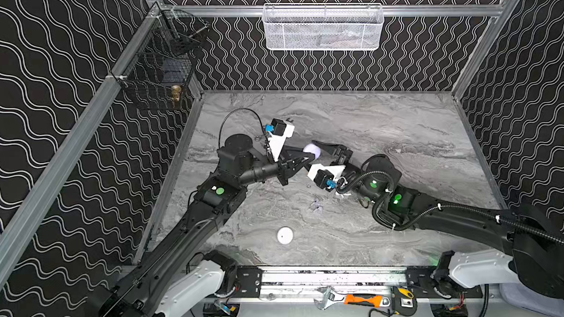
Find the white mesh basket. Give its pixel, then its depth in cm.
(346, 30), 96.5 cm
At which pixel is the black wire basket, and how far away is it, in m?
(160, 67), 0.931 m
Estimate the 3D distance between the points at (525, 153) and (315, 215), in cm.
69.6
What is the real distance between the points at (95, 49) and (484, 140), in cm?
131.1
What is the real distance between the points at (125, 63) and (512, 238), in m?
0.96
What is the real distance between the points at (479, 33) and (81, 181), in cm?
132.4
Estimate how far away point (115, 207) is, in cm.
75.4
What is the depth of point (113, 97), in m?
0.70
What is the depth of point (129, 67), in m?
0.75
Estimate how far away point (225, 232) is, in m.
0.85
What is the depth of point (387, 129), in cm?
110.5
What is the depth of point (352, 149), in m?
1.05
